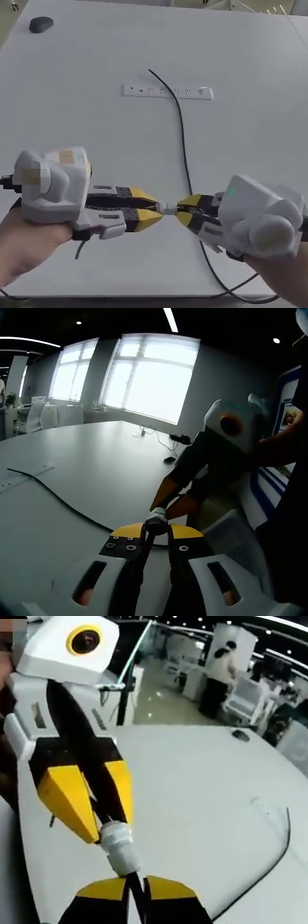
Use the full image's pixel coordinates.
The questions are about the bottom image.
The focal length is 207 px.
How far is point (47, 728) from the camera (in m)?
0.125
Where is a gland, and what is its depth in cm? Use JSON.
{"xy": [118, 841], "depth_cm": 11.5}
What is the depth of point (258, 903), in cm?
28.7
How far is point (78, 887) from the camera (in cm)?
27.8
